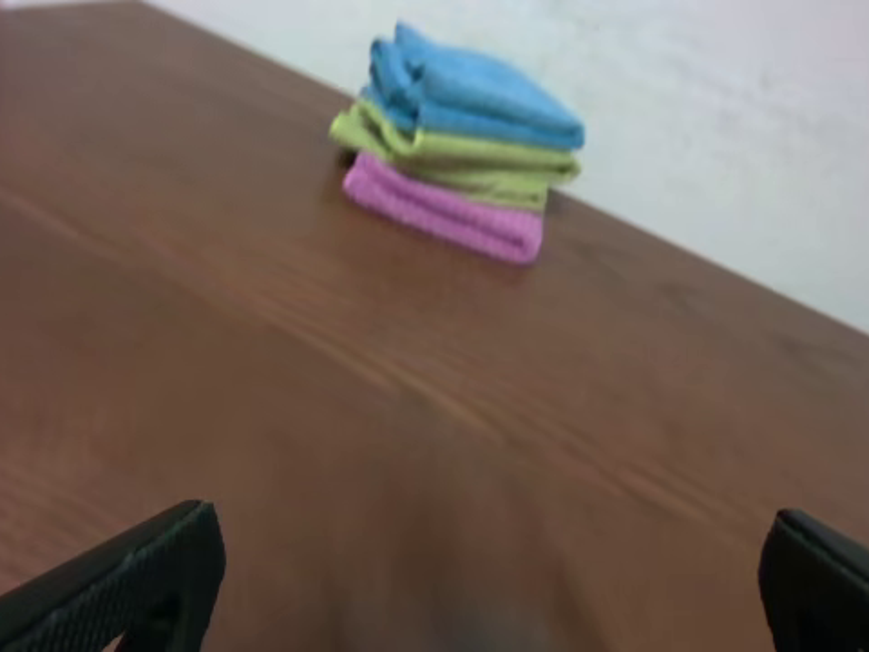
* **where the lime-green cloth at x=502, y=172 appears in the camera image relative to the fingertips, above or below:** Above.
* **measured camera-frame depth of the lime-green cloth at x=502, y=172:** 46 centimeters.
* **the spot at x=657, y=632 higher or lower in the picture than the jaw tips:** Lower.
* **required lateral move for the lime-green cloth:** Right.
